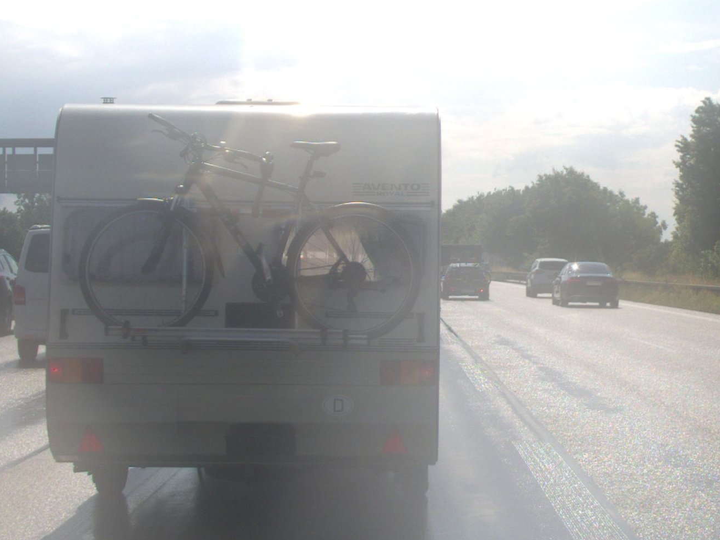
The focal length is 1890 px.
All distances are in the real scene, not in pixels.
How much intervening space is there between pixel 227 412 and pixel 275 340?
0.65 meters

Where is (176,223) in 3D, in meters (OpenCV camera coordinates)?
(-0.95, -0.24, 9.85)

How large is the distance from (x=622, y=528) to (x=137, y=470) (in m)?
2.76

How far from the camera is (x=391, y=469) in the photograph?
400 inches

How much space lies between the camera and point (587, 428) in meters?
16.9

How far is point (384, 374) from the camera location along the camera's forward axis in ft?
32.7

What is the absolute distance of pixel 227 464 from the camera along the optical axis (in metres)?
10.2

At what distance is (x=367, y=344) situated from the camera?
9700 mm

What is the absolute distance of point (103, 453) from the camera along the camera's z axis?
1011cm

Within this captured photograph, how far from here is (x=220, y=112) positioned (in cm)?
1037

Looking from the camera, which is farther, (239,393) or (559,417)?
(559,417)

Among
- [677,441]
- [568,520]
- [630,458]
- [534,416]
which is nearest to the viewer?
[568,520]

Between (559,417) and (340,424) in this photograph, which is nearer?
(340,424)

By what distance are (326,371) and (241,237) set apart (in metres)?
0.84

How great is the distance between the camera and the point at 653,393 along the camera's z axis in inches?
838

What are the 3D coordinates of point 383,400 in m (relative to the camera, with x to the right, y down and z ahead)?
(0.13, 0.69, 9.99)

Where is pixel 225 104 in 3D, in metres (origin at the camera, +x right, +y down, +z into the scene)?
(-0.78, -0.95, 10.96)

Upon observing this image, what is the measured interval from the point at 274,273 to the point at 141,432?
1.20m

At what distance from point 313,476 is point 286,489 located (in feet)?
0.71

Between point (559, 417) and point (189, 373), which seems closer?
point (189, 373)

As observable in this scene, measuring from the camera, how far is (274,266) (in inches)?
385

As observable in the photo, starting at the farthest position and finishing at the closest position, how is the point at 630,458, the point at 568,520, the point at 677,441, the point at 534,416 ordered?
the point at 534,416, the point at 677,441, the point at 630,458, the point at 568,520

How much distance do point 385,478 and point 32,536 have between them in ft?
6.24
